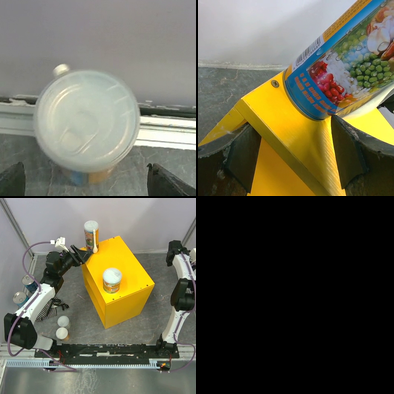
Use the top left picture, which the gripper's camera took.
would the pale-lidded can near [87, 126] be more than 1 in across Yes.
